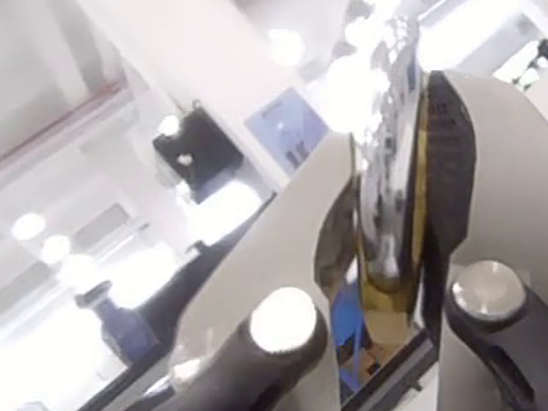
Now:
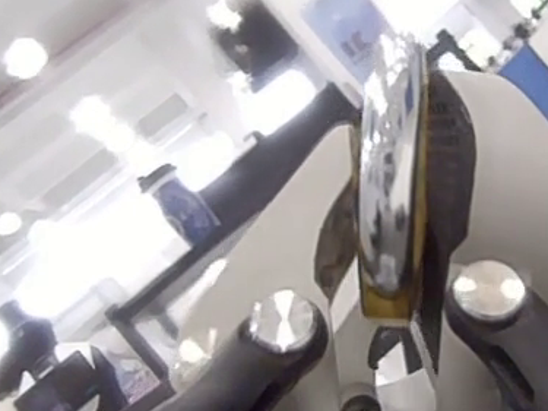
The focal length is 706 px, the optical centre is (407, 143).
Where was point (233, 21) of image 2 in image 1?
[177, 131]
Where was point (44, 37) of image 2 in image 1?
out of view
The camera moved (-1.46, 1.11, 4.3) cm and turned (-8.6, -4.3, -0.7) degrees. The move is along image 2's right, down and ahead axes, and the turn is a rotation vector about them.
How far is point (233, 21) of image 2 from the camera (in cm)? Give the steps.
Same point in image 1: (177, 131)
Lens distortion: small
Corrected for the turn = (177, 131) rotated by (8.6, 4.3, 0.7) degrees = (232, 23)
Shift in y = 23 − 21 = 2 px, too small to triangulate
Depth ≈ 441.8 cm
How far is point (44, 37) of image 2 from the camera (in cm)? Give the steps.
Same point in image 1: out of view, so can't triangulate
Depth ≈ 520.2 cm
